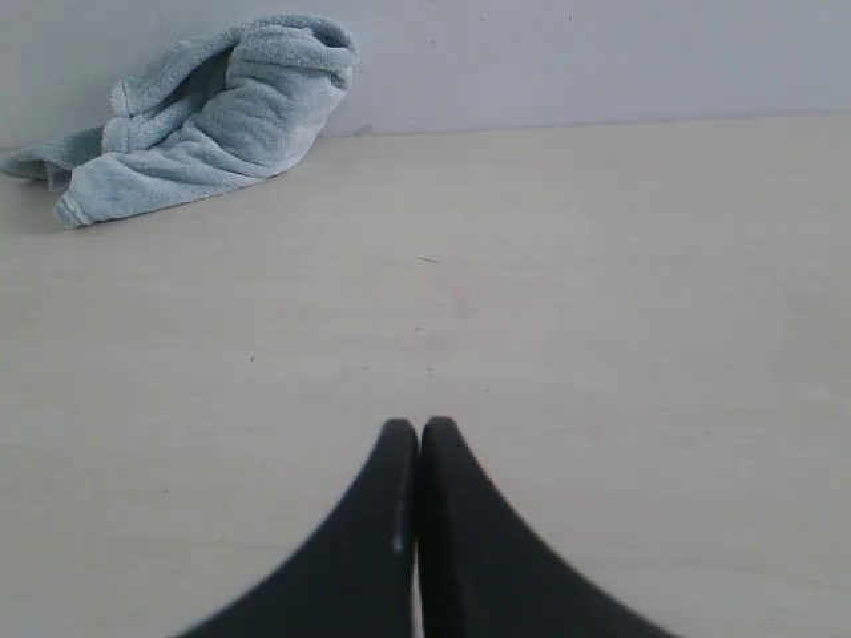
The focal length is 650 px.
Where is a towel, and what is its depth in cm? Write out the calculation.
Location: (201, 120)
Edge pixels: (161, 54), (206, 198)
Apparent size = √((206 - 161)² + (198 - 54)²) = 151 px
Real size ≈ 15.5 cm
Distance from the camera = focal length · real size / apparent size = 650 · 15.5 / 151 = 66.7 cm
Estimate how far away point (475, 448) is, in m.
0.329
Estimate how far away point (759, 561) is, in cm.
26.8
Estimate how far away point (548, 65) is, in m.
0.625
